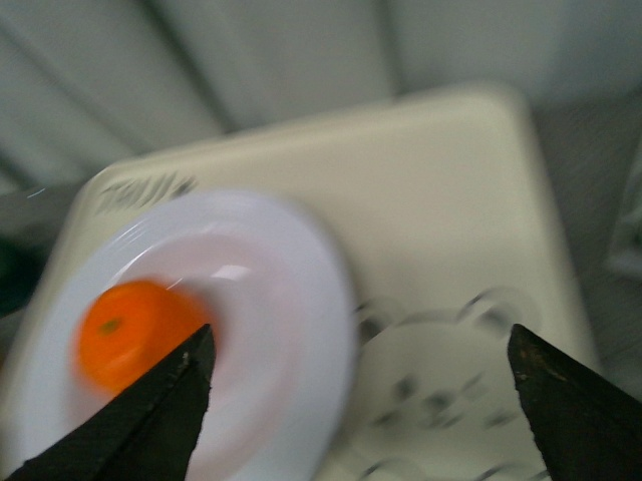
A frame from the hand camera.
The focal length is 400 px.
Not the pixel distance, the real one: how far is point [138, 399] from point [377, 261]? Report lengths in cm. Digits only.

18.4

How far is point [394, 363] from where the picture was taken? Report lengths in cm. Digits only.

21.3

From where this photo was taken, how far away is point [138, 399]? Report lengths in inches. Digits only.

2.9

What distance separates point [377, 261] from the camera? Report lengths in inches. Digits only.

9.6

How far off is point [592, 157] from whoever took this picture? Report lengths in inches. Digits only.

9.1

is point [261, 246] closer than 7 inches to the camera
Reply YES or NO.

NO.

